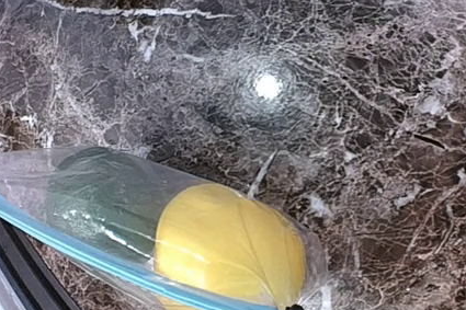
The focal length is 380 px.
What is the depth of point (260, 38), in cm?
22.9
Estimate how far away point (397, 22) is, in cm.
20.2
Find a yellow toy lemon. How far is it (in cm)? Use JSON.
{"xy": [224, 244], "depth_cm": 13.2}
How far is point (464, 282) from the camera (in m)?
0.163
